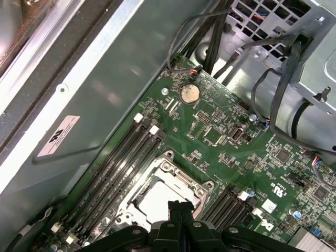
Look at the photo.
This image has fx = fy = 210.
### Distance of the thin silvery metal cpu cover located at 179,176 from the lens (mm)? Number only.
225

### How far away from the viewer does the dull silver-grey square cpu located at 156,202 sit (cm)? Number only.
22.4

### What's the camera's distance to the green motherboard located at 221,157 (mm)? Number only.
230

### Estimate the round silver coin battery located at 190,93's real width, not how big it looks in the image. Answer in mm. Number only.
20

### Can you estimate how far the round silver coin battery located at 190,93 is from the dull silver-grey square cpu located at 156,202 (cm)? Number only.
12.4

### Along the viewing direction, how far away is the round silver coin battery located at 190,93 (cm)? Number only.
22.4

